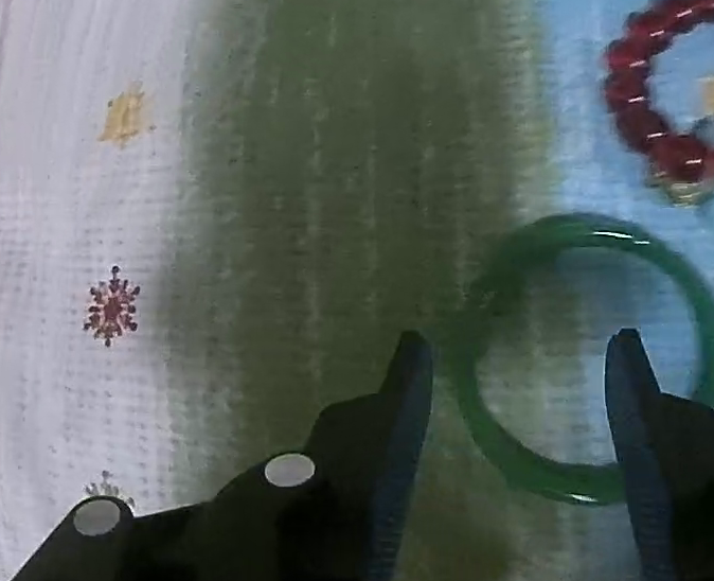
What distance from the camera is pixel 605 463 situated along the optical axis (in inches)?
6.07

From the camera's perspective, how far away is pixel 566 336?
0.161m

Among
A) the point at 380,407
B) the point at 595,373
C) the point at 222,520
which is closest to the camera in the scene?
the point at 222,520

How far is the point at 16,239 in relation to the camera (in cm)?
19.5

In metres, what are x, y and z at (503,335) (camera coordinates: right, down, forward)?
(0.037, 0.012, 0.164)

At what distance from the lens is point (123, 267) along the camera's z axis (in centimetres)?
18.5

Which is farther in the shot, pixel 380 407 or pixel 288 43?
pixel 288 43

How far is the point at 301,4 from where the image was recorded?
0.622 ft

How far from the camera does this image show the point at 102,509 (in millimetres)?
82

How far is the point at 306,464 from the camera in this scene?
88 millimetres

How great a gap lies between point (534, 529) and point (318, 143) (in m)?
0.118

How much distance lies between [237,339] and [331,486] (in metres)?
0.094

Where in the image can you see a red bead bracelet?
(713, 89)

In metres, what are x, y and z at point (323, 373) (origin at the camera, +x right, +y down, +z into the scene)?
(-0.009, 0.022, 0.169)

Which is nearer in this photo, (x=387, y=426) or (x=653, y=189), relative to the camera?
(x=387, y=426)

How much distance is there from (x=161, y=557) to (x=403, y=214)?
11.5 cm

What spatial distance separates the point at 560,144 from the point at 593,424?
77mm

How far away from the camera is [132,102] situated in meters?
0.194

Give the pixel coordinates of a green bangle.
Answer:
[702, 301]
